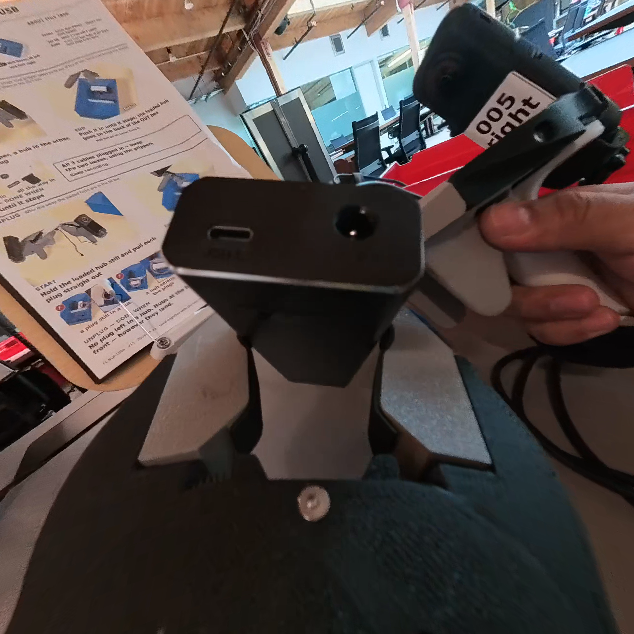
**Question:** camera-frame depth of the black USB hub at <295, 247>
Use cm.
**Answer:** It's 5 centimetres away.

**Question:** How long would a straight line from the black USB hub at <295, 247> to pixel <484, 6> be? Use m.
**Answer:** Around 7.59 metres.

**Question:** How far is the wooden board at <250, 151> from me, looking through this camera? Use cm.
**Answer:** Roughly 39 centimetres from the viewpoint.

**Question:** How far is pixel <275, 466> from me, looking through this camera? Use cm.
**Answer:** 21 centimetres or so.

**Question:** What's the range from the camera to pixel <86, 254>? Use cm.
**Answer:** About 28 centimetres.

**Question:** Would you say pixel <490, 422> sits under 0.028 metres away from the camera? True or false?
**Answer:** false

